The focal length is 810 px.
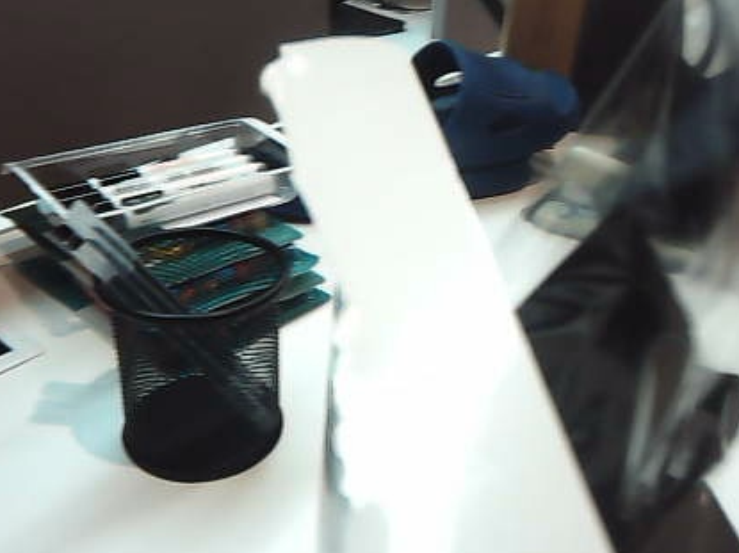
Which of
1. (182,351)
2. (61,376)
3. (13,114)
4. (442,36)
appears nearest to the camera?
(182,351)

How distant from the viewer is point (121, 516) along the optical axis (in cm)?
38.3

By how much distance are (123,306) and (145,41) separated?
1.103 ft

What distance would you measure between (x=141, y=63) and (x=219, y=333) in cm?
34.2

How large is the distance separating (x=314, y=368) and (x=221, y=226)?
11.8cm

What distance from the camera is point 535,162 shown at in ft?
2.553

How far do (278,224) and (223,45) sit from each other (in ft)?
0.707

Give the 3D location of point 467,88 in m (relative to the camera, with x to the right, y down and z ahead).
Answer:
(0.080, -0.154, 0.656)

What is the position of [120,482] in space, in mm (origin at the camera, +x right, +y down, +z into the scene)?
(-122, 102, 401)

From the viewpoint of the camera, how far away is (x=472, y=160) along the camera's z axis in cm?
68.0

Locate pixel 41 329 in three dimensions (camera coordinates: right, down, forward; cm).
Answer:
(-20.3, 3.3, 51.0)

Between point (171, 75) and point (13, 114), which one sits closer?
point (13, 114)

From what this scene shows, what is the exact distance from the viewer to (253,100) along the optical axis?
2.437ft

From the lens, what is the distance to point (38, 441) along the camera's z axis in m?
0.423

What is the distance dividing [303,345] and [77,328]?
0.467 ft

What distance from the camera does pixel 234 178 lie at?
0.547 meters

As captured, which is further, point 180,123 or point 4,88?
point 180,123

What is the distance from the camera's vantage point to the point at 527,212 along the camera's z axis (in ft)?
2.246

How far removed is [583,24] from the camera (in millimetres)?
833

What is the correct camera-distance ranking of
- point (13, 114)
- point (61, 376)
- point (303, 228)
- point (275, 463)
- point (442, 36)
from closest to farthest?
point (275, 463) → point (61, 376) → point (13, 114) → point (303, 228) → point (442, 36)

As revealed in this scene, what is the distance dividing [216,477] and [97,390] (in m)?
0.102

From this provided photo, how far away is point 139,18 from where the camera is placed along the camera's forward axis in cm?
62.0

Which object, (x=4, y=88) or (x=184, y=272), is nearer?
(x=184, y=272)
